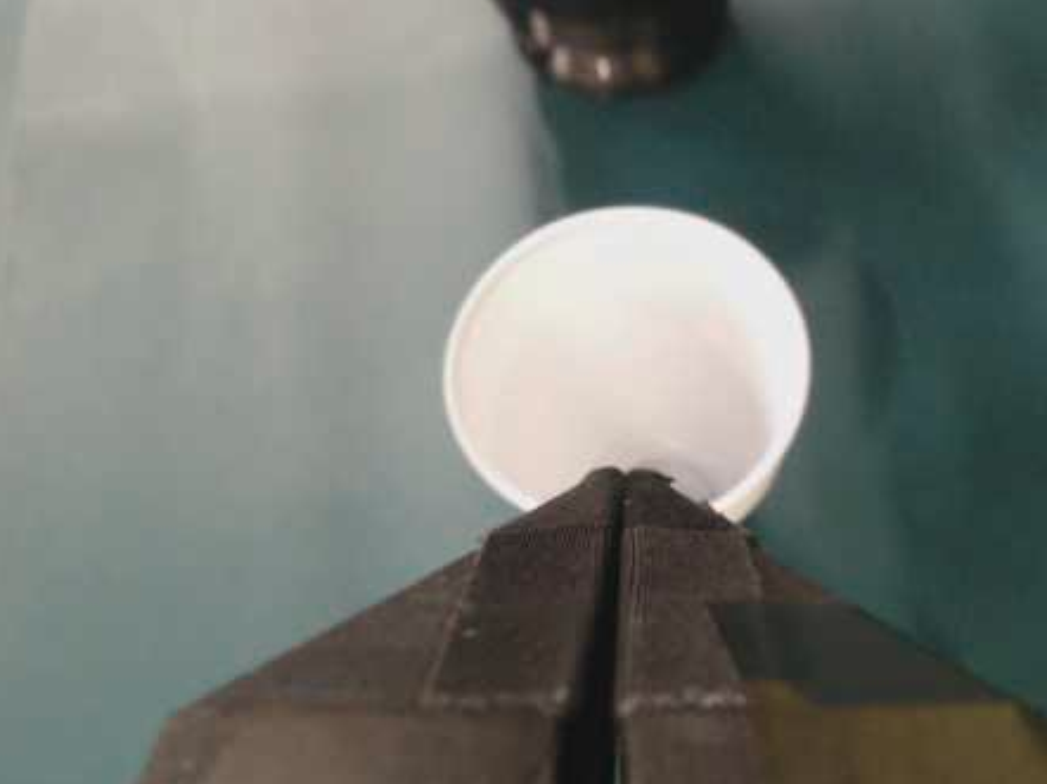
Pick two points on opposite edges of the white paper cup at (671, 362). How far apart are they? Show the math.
Physical size: about 7.9 cm
Endpoints: (445, 352), (812, 369)
Size in the image = sqrt((812 - 445)^2 + (369 - 352)^2) = 367 px
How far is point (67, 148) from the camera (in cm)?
44.8
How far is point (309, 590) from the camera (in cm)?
37.6
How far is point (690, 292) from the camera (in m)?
0.349
